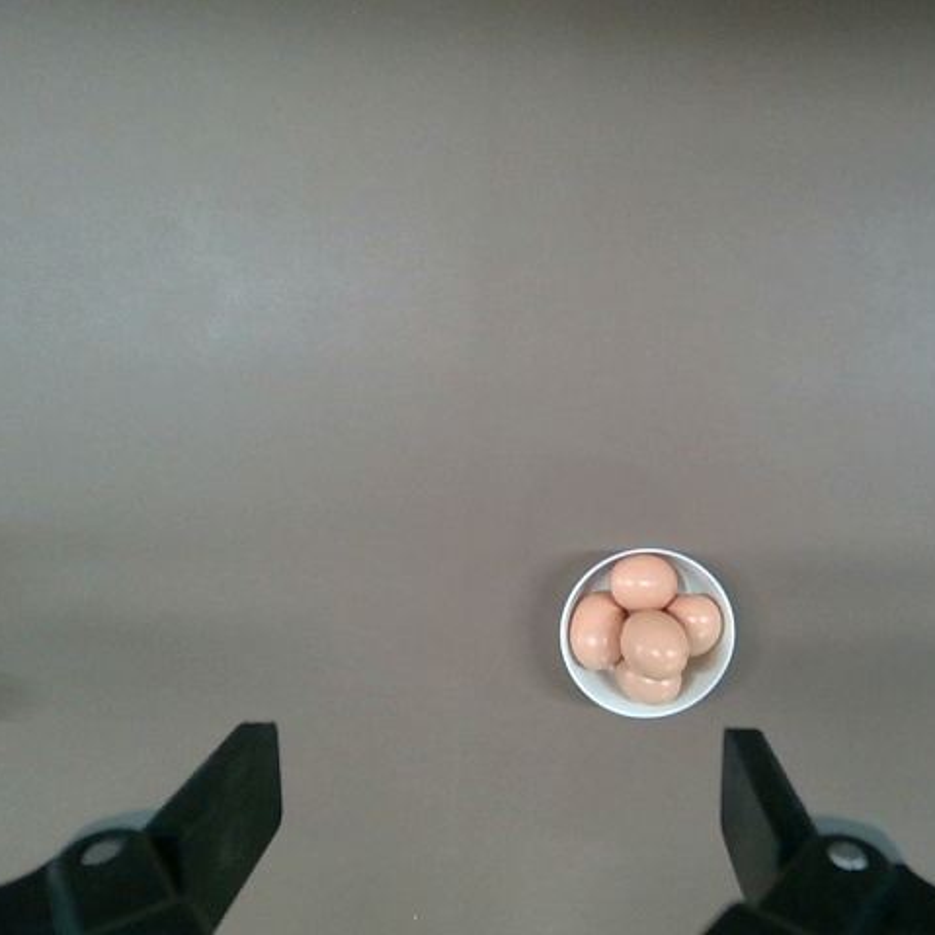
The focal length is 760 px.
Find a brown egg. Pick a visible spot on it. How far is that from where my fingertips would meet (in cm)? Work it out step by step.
Where the fingertips would meet: at (507, 744), depth ≈ 16.4 cm
Brown egg: at (654, 641), depth ≈ 49.8 cm
Ahead = object depth - fingertip depth = 49.8 - 16.4 = 33.4 cm
Right of the fingertips ≈ 7.5 cm
Down from the fingertips ≈ 5.3 cm
Total distance = √(ahead² + right² + down²) = √(33.4² + 7.5² + 5.3²) = 34.6 cm
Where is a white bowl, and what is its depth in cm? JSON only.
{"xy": [705, 670], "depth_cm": 53.0}
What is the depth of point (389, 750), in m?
0.57
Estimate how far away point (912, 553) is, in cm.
55.6
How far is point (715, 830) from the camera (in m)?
0.58
